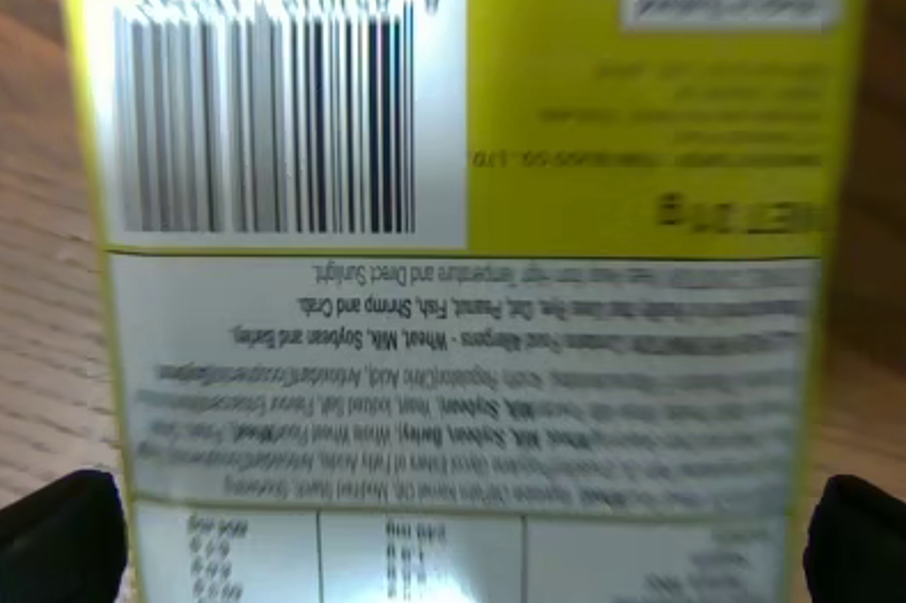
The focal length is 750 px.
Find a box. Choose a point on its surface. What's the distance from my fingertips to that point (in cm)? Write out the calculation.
Where the fingertips would meet: pixel (455, 515), depth: about 9.5 cm
Box: pixel (466, 159), depth: about 7.5 cm
Forward = object depth - fingertip depth = 7.5 - 9.5 = -2.0 cm
Right of the fingertips: about 0.1 cm
Down from the fingertips: about -4.3 cm
Total distance = sqrt(forward^2 + right^2 + down^2) = sqrt((-2.0)^2 + 0.1^2 + (-4.3)^2) = 4.7 cm
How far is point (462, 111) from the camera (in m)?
0.074
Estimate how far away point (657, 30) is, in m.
0.072
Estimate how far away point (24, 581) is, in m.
0.076
